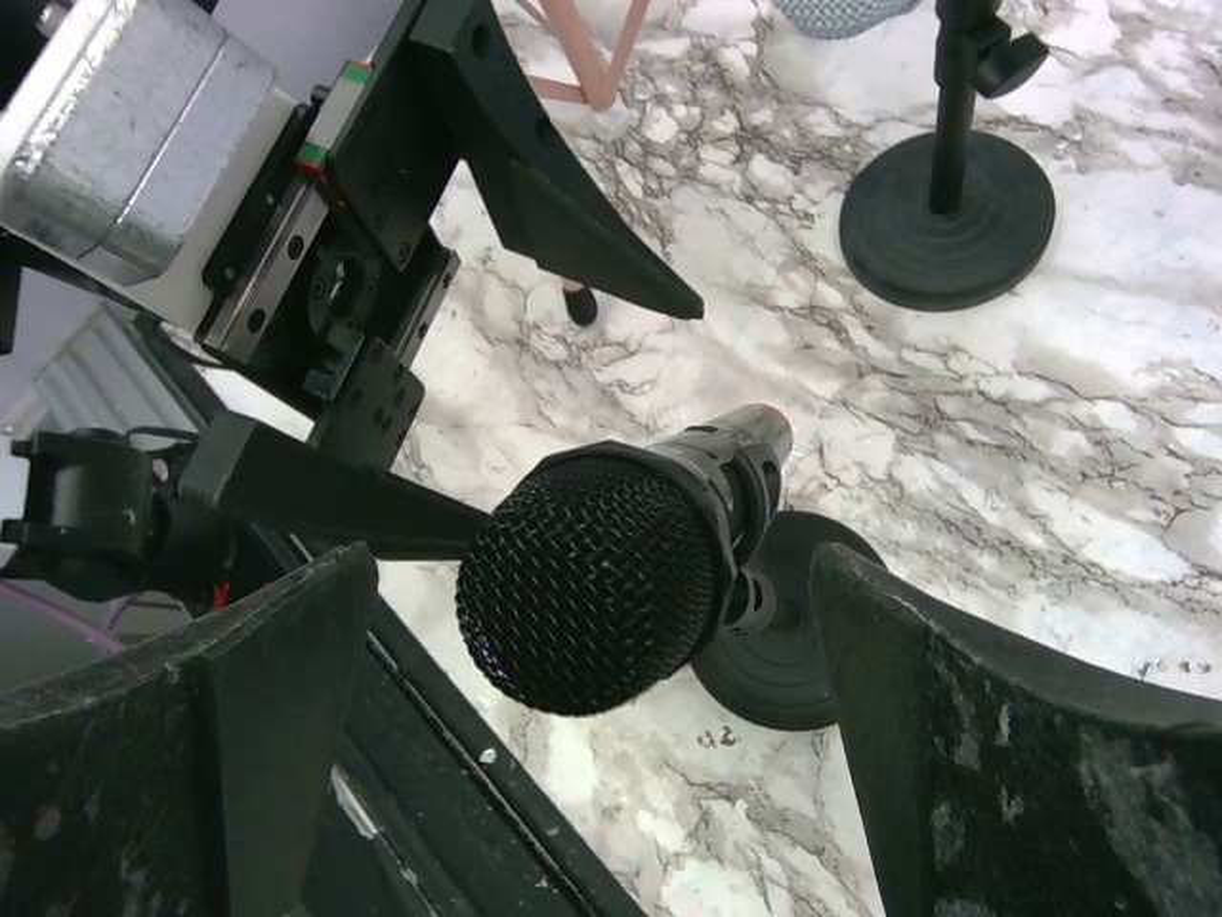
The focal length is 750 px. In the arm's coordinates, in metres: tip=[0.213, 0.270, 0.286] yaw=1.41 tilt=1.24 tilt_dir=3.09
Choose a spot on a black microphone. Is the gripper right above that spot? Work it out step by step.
Black microphone: pixel (604, 572)
Spot straight below the gripper: (765, 670)
Gap right in the picture ~ 0.011 m, after correcting for the viewing angle (in raw pixels, the point is left of the landing spot)
Gap up in the picture ~ -0.007 m, after correcting for the viewing angle (in raw pixels, the point is above the landing spot)
Picture right, in the arm's axes = (cos(yaw), sin(yaw)) = (cos(1.41), sin(1.41)) = (0.160, 0.987)
Picture up, in the arm's axes = (-sin(yaw), cos(yaw)) = (-0.987, 0.160)
Move = gap right * picture right + gap up * picture up = 0.011 * (0.160, 0.987) + (-0.007) * (-0.987, 0.160) = (0.009, 0.010) m
New position = tip + move = (0.213, 0.270) + (0.009, 0.010) = (0.222, 0.280) m
Distance to move = sqrt(0.009**2 + 0.010**2) = 0.013 m
Lined up (within 0.02 m)? 0.013 < 0.02, so yes
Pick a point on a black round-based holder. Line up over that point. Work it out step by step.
Black round-based holder: pixel (948, 218)
Spot straight below the gripper: (765, 670)
Gap right in the picture ~ 0.120 m
Gap up in the picture ~ 0.233 m
Picture right, in the arm's axes = (cos(yaw), sin(yaw)) = (cos(1.41), sin(1.41)) = (0.160, 0.987)
Picture up, in the arm's axes = (-sin(yaw), cos(yaw)) = (-0.987, 0.160)
Move = gap right * picture right + gap up * picture up = 0.120 * (0.160, 0.987) + 0.233 * (-0.987, 0.160) = (-0.211, 0.156) m
New position = tip + move = (0.213, 0.270) + (-0.211, 0.156) = (0.002, 0.426) m
Distance to move = sqrt((-0.211)**2 + 0.156**2) = 0.262 m
Already lined up (within 0.02 m)? 0.262 >= 0.02, so no
